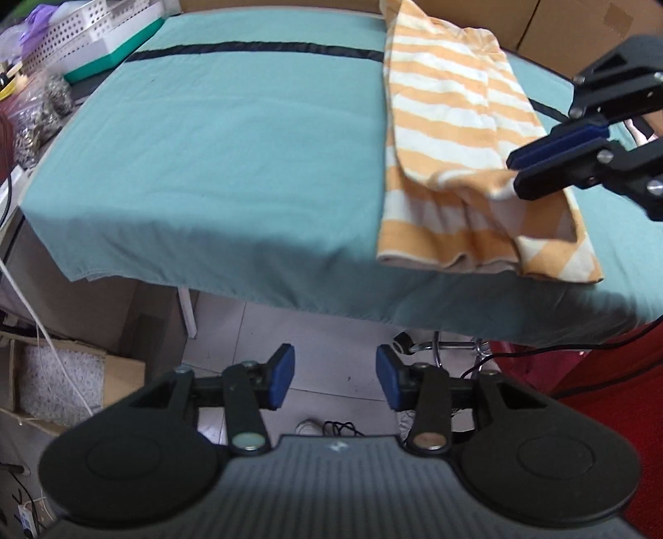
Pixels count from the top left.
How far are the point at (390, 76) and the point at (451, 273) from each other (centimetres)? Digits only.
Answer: 20.8
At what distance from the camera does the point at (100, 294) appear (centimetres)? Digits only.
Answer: 50.5
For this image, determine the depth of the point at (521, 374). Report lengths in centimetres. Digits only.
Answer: 39.5
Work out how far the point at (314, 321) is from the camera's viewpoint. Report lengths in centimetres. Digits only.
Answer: 90.7
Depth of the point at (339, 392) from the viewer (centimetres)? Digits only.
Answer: 82.5
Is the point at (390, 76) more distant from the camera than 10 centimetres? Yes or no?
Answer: Yes
